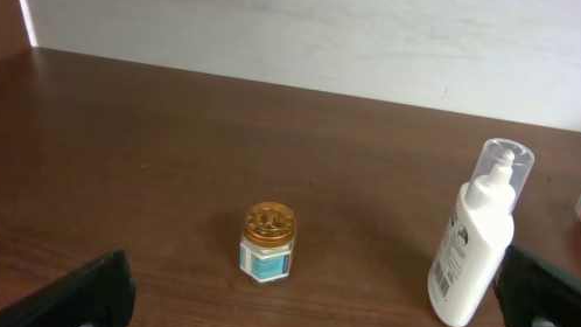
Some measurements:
1. If this photo were mirrored top-to-bottom, would the bottle @ (x=477, y=237) appear on the left or right of the jar?
right
2. After swapping the positions of the bottle @ (x=477, y=237) and the jar in an editor, which side of the bottle @ (x=477, y=237) is the jar on, right or left?
right
